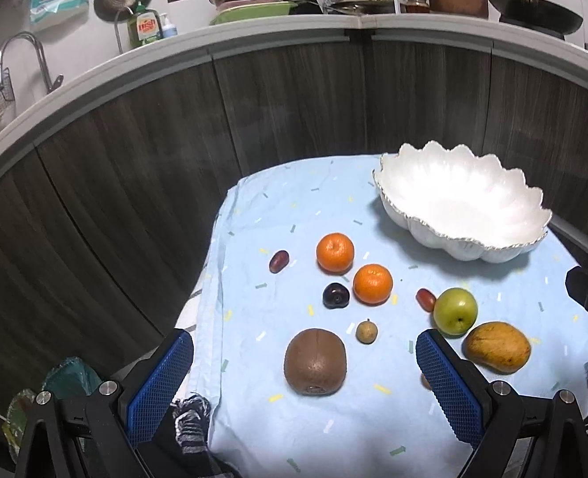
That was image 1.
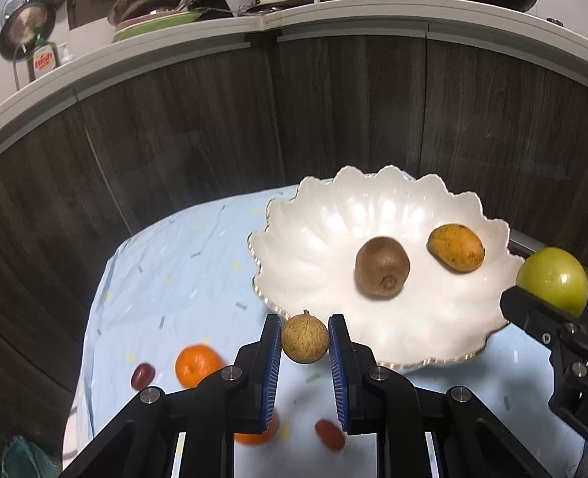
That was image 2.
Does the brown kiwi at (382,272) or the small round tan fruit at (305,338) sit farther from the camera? brown kiwi
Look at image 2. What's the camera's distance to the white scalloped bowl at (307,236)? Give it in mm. 339
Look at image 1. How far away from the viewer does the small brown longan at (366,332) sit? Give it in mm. 248
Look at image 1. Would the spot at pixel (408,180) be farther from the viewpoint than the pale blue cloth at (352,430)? yes
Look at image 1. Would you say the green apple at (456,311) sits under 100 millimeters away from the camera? no
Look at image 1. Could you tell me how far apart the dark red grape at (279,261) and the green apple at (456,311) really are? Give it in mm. 219
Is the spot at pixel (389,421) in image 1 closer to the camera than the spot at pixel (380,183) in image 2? yes
